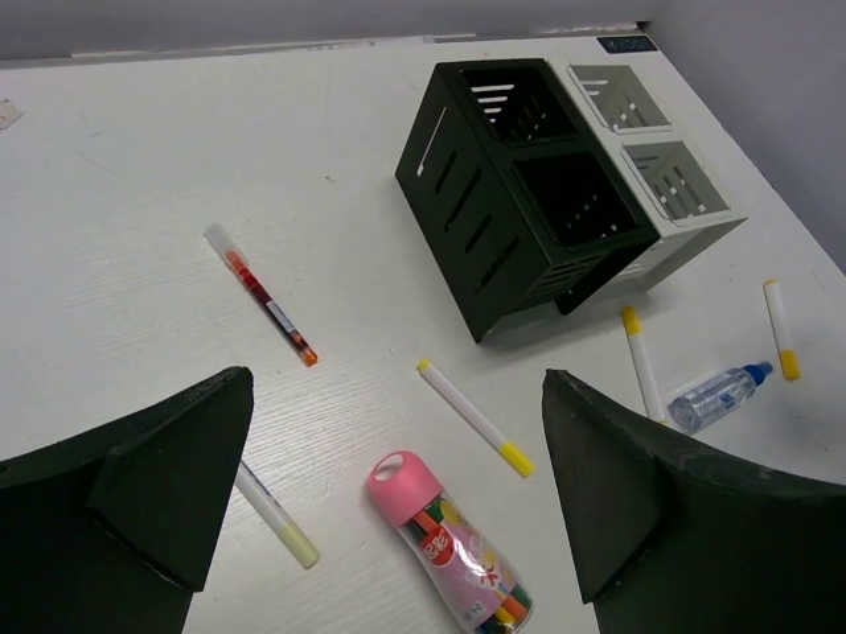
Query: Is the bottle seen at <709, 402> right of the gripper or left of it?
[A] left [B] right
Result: B
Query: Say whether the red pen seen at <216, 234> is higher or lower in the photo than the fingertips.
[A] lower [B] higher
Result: B
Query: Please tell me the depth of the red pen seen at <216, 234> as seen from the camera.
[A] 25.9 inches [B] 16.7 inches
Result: B
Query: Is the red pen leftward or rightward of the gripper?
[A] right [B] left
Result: B
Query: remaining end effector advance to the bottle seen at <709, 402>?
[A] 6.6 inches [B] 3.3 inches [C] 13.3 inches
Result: A
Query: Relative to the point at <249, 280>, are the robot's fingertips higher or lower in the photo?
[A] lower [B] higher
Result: A
